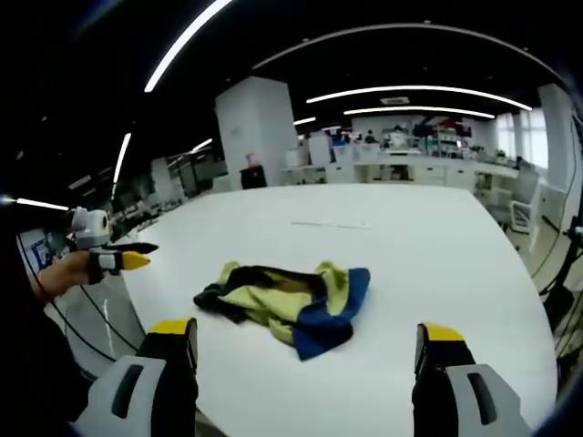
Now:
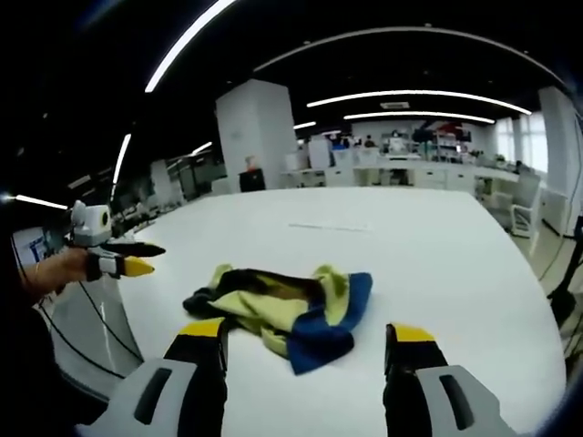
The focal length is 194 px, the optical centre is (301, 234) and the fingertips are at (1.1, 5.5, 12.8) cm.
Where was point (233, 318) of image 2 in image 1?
[242, 310]
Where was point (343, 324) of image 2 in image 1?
[344, 314]
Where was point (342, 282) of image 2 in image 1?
[342, 277]
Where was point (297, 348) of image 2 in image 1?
[302, 336]
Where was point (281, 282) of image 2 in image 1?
[287, 277]
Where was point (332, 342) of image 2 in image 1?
[333, 331]
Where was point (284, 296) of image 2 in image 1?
[289, 290]
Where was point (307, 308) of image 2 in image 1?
[311, 300]
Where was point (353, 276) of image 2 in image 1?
[352, 271]
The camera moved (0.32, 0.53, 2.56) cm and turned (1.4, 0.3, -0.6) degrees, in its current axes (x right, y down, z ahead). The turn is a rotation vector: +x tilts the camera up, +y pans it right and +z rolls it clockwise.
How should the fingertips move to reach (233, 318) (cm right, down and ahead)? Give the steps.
In image 1: (242, 310)
Lens distortion: too large to triangulate
Depth ≈ 27.3 cm
Right of the camera ≈ -10.8 cm
Down from the camera ≈ 13.3 cm
Offset = (right, down, depth) - fingertips = (-10.8, 13.3, 27.3) - (1.1, 5.5, 12.8) = (-11.9, 7.8, 14.5) cm
Between the fingers? no
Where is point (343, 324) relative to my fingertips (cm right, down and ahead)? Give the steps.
In image 1: (344, 314)
Lens distortion: small
Corrected for the turn = (344, 314) rotated by (-1.4, -0.3, 0.6) degrees = (343, 320)
Parallax in y = 320 - 324 = -4 px, too small to triangulate
Depth ≈ 21.3 cm
Right of the camera ≈ 5.1 cm
Down from the camera ≈ 11.0 cm
Offset = (right, down, depth) - fingertips = (5.1, 11.0, 21.3) - (1.1, 5.5, 12.8) = (4.0, 5.5, 8.5) cm
Between the fingers? no
